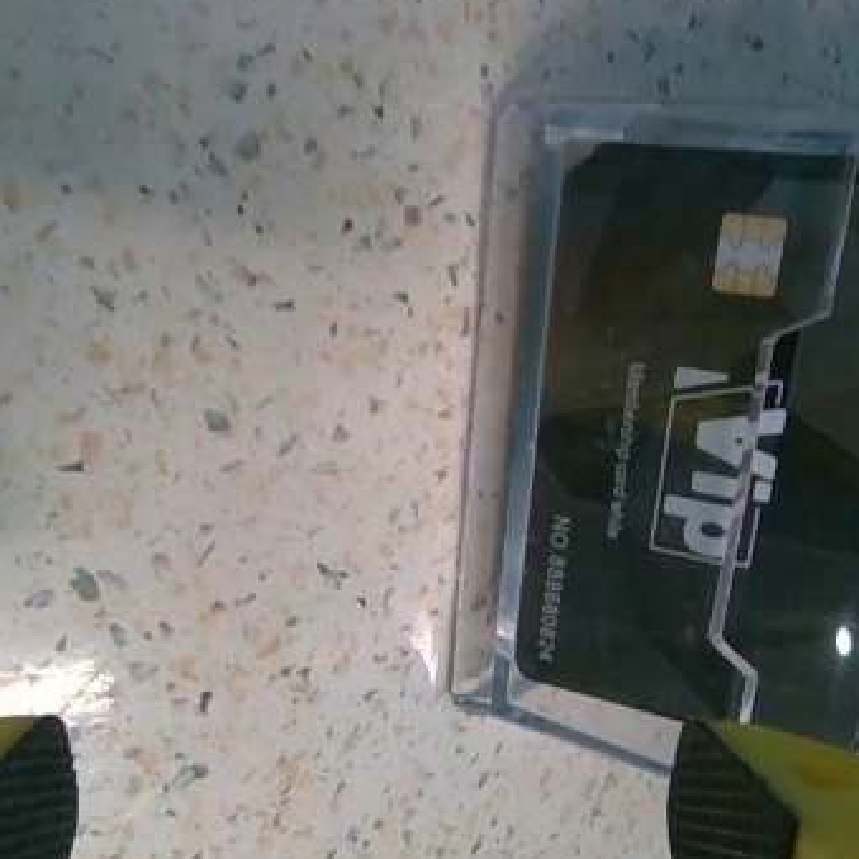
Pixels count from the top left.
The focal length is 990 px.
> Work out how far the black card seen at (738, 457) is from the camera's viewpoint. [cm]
The range from the camera to the black card seen at (738, 457) is 14.4 centimetres.
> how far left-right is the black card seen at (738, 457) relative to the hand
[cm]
The lateral move that lines the hand up with the black card seen at (738, 457) is 5.3 centimetres right.
